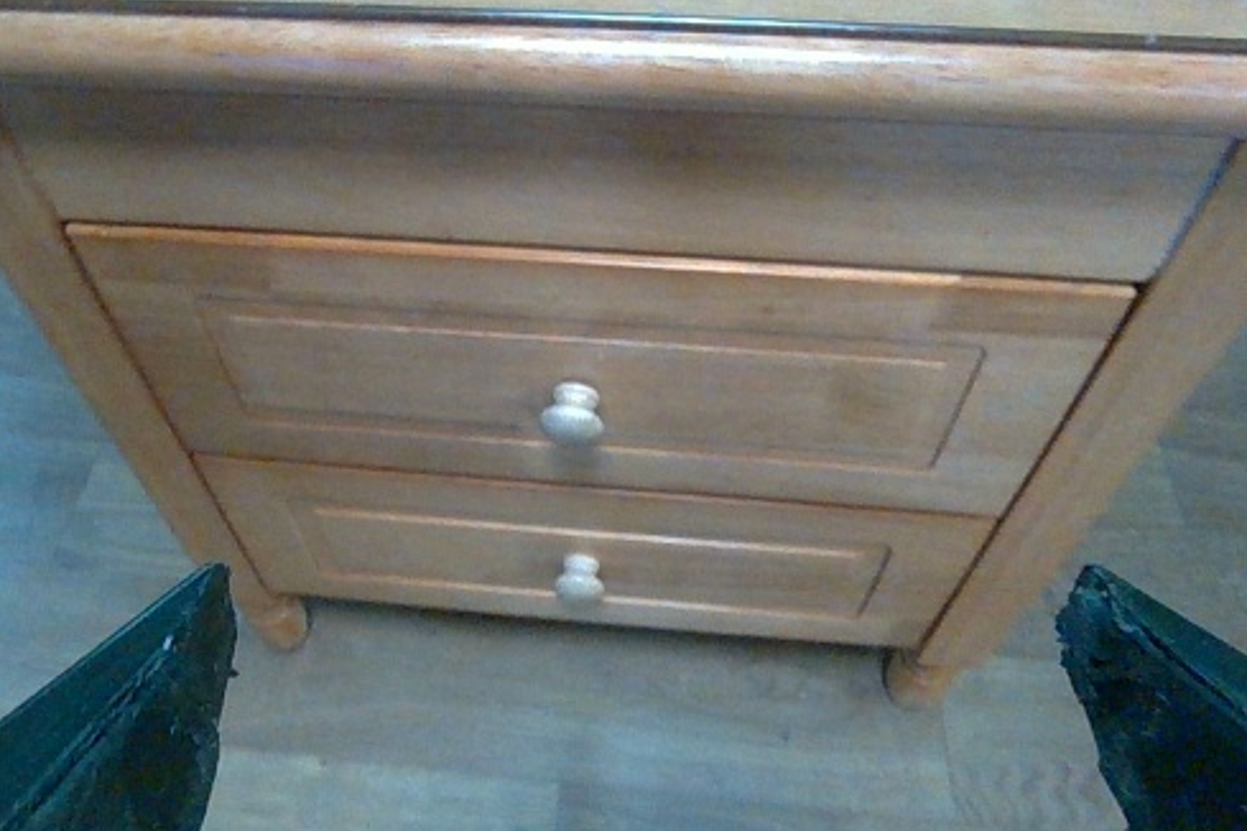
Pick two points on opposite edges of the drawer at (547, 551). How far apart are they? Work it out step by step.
Real size ≈ 36.0 cm
Opposite edges: (235, 526), (955, 584)
Size in the image = √((955 - 235)² + (584 - 526)²) = 722 px
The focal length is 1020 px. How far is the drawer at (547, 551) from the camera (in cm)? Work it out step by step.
Depth = focal length × real size / size in the image = 1020 × 36.0 / 722 = 50.9 cm
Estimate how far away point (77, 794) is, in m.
0.072
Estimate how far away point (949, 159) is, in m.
0.289
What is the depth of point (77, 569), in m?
0.704
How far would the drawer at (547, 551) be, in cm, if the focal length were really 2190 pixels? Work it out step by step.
Depth = focal length × real size / size in the image = 2190 × 36.0 / 722 = 109.2 cm
